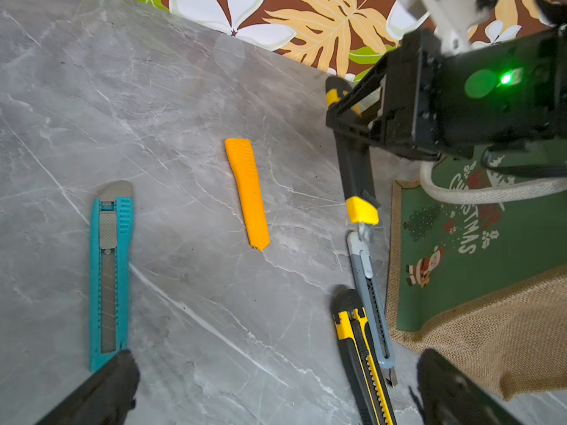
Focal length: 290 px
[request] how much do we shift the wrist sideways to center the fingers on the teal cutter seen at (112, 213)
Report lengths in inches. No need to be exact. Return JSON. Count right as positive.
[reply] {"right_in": -6}
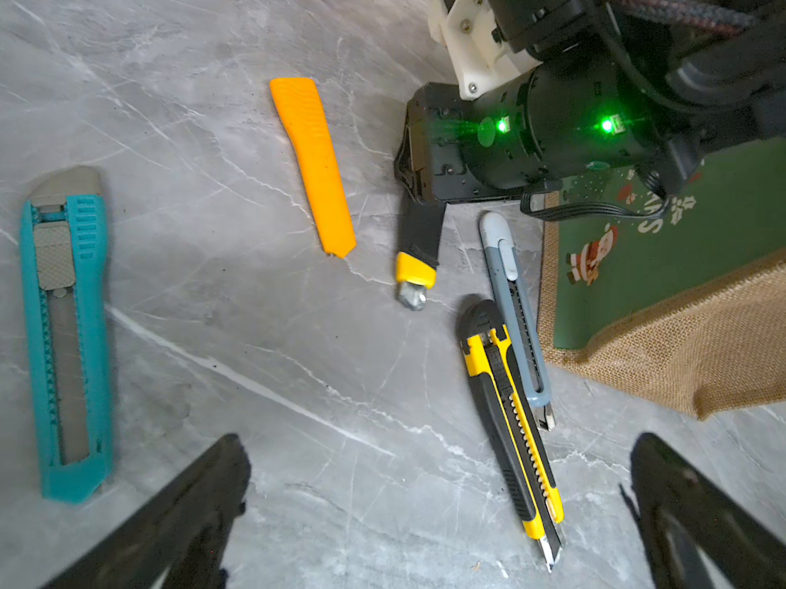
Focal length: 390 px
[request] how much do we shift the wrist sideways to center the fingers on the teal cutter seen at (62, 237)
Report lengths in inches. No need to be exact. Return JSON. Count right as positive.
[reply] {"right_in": -8}
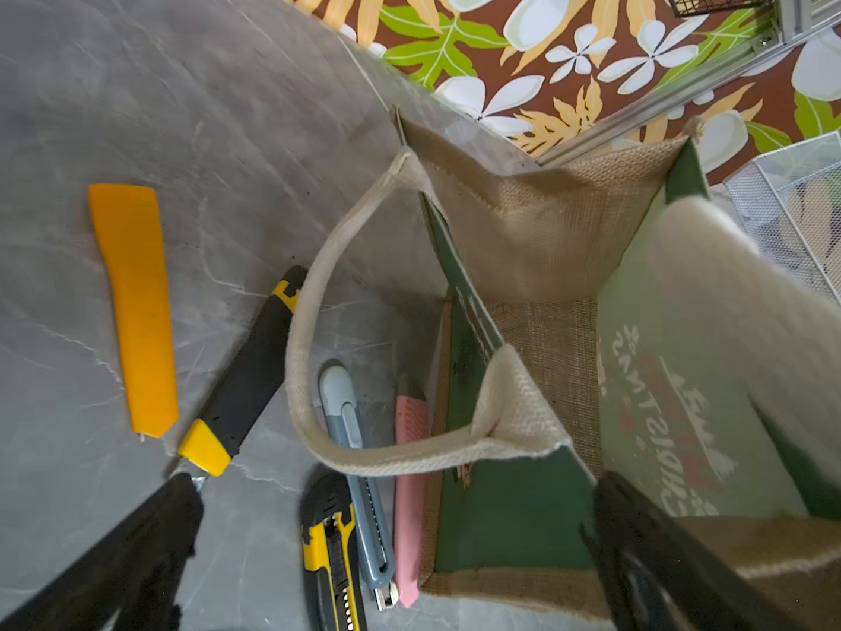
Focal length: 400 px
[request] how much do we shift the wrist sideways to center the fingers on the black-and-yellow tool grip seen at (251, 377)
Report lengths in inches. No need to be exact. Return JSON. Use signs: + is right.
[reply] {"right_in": -4}
